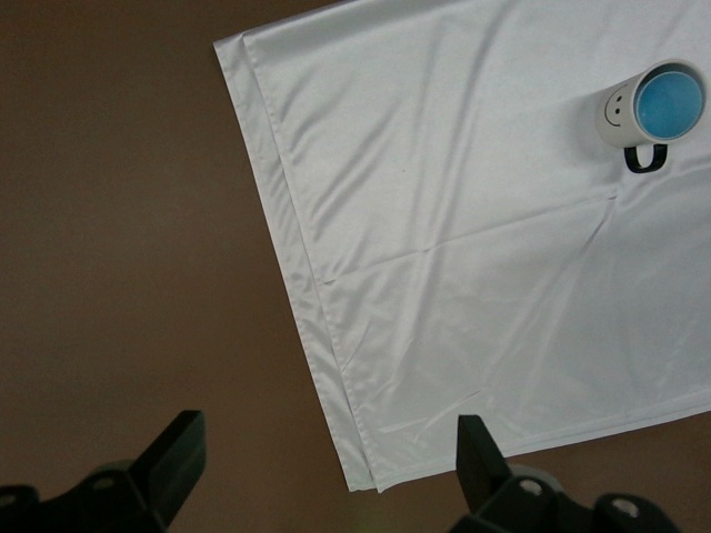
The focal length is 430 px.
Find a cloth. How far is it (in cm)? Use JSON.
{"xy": [480, 261], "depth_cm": 62.2}
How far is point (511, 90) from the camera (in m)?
0.58
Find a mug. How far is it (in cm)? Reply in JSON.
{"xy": [656, 106], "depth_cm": 51.1}
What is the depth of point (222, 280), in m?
0.62
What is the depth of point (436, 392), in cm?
65.4
